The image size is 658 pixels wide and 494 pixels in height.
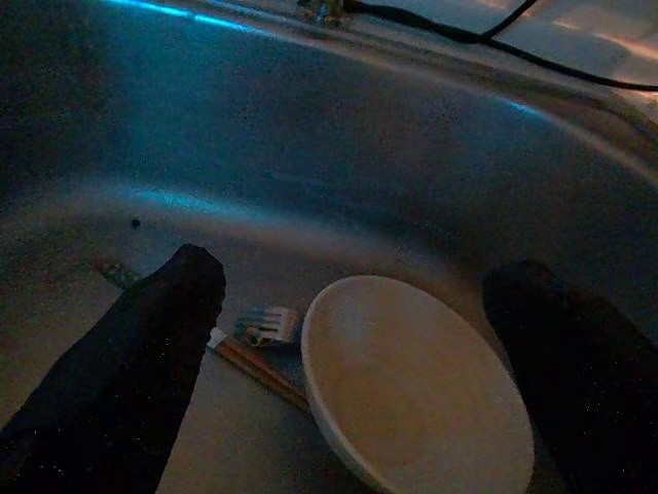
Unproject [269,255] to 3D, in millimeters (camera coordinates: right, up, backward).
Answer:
(-47, -12, -344)

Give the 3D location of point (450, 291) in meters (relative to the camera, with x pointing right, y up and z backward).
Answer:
(0.105, -0.042, -0.345)

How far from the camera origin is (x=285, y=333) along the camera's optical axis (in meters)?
0.30

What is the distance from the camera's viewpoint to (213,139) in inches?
12.34

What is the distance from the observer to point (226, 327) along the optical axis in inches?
11.61

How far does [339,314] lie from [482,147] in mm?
160

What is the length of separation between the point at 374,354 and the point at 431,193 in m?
0.13

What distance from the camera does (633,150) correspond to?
0.892 ft

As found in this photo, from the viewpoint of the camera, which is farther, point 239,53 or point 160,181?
point 160,181

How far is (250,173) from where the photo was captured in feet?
1.08

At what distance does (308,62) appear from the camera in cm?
28.3

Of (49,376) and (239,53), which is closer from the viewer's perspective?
(49,376)

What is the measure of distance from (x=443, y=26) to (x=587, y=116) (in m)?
0.14

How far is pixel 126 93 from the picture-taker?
292mm

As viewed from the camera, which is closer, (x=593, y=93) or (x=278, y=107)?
(x=278, y=107)

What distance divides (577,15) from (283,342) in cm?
36.5

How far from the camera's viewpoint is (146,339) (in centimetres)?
6.7
